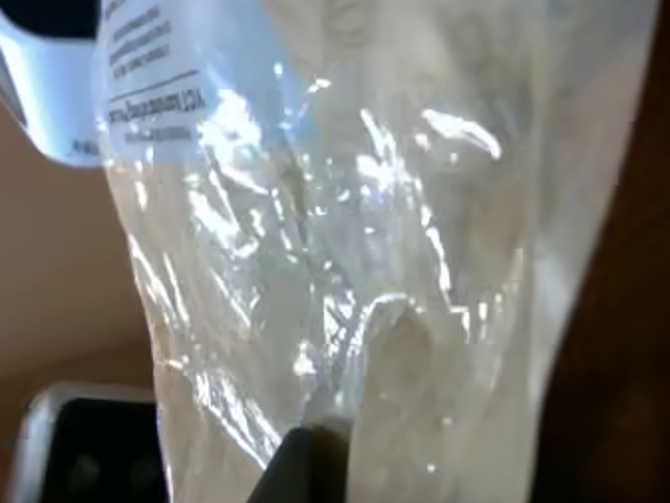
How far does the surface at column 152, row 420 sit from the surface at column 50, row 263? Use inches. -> roughly 22.6 inches
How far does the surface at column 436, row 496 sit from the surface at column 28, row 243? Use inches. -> roughly 26.5 inches
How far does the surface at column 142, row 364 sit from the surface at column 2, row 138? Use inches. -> roughly 23.0 inches
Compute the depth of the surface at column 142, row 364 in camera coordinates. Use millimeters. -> roughly 1029 millimeters
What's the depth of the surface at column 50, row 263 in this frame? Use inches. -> roughly 28.3 inches
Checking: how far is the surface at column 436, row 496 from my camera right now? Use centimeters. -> roughly 7.3 centimeters
